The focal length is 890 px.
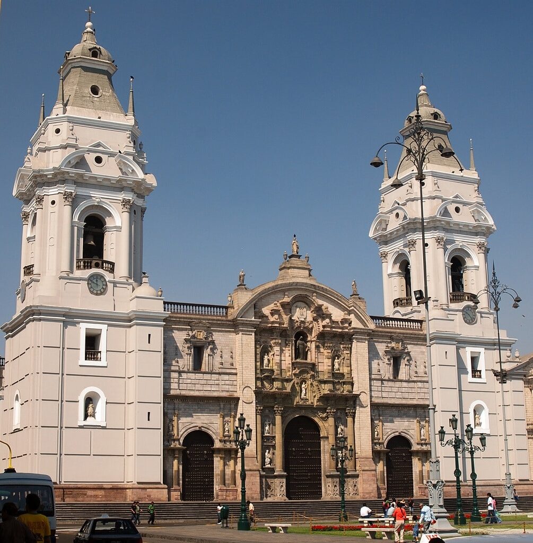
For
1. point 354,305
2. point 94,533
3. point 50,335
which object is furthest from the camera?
point 354,305

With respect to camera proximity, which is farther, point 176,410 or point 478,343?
point 478,343

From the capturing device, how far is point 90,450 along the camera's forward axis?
164 ft

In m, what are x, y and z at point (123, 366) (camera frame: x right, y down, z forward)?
(-8.48, 5.64, 52.41)

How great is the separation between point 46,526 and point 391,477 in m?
44.9

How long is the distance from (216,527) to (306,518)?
7.99m

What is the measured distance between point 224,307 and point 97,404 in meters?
10.5

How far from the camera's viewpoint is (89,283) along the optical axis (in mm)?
52375

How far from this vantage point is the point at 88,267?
5306cm

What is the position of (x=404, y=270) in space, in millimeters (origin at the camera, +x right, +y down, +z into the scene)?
(10526, -61, 67562)

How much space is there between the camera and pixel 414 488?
196 feet

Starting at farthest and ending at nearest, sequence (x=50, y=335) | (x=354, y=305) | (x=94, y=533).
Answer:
(x=354, y=305) > (x=50, y=335) > (x=94, y=533)

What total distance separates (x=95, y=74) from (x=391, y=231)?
24709 mm

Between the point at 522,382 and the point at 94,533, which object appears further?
the point at 522,382

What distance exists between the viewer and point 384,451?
2301 inches

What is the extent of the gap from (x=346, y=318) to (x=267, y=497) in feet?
42.5

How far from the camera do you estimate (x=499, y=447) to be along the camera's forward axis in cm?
6241

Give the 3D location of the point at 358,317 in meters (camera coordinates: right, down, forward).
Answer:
(6.25, 3.11, 59.97)

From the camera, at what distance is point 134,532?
2453cm

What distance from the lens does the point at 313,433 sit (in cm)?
5788

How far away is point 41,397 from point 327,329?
1934 centimetres

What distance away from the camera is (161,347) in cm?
5269
